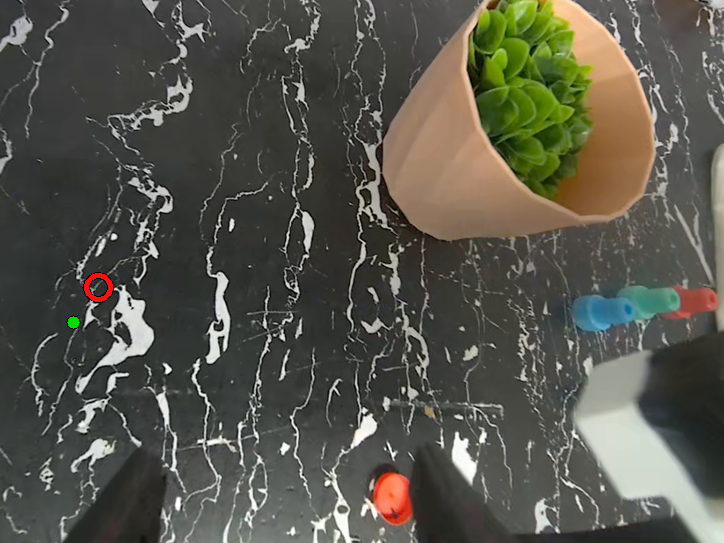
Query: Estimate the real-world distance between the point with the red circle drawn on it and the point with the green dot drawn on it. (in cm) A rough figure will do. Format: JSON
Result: {"result_cm": 2}
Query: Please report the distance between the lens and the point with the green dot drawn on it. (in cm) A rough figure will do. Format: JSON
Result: {"result_cm": 25}
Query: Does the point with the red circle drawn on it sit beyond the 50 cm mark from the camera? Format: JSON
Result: {"result": false}
